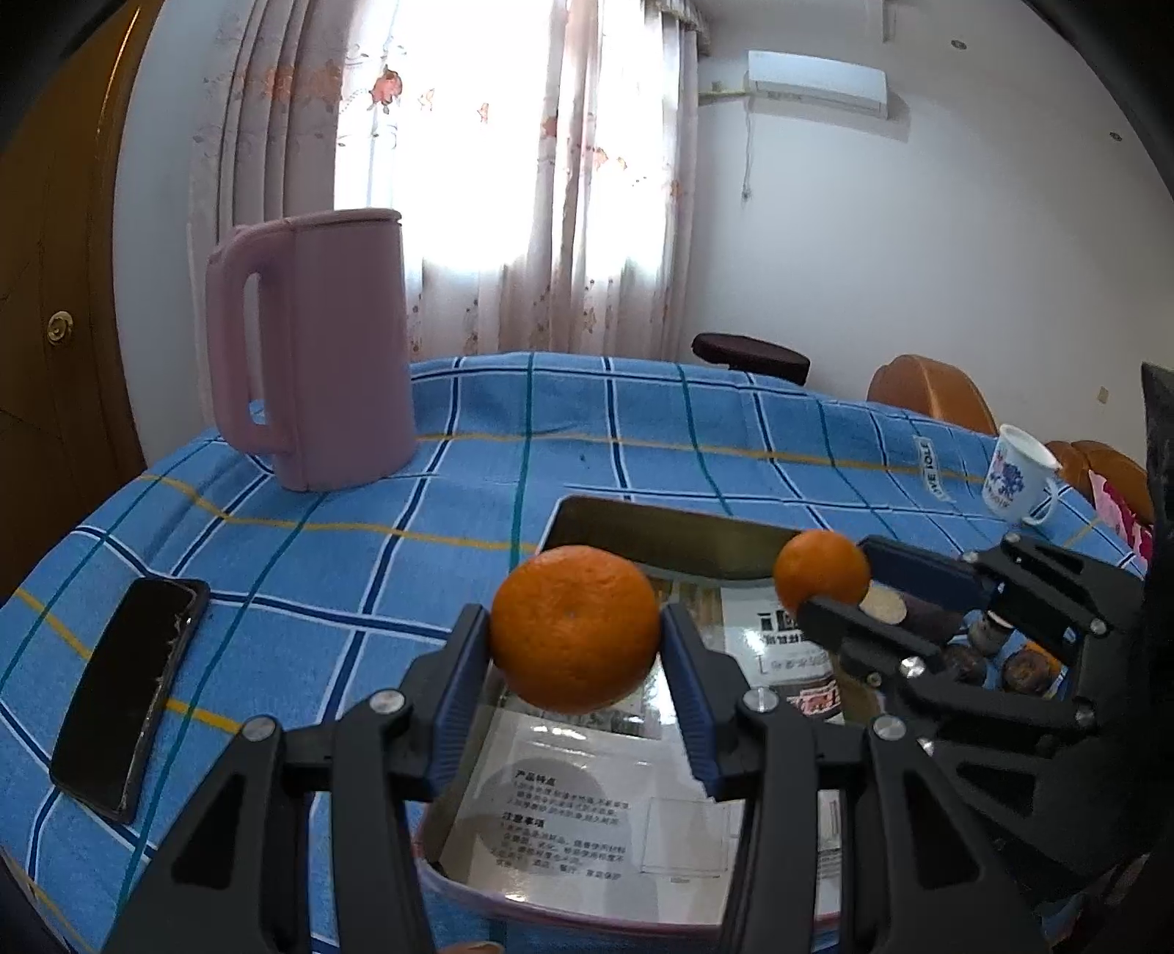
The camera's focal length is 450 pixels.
Rotate this picture by 180°. Which side is the small orange at (577, 614) on relative to the pink jug, left or right?
1: left
2: right
Answer: 1
If the photo were flipped vertically, which side would the pink jug be on, left or right?
1: left
2: right
Answer: 1
With two side-by-side cameras at this spot, which would have the bigger pixel offset between views: the pink jug or the small orange at (577, 614)?
1: the pink jug
2: the small orange
Answer: 2
A robot must reject the incorrect claim about distance to the camera. Which does it reject: the small orange at (577, 614) is nearer or the pink jug is nearer?
1: the pink jug is nearer
2: the small orange is nearer
Answer: 1
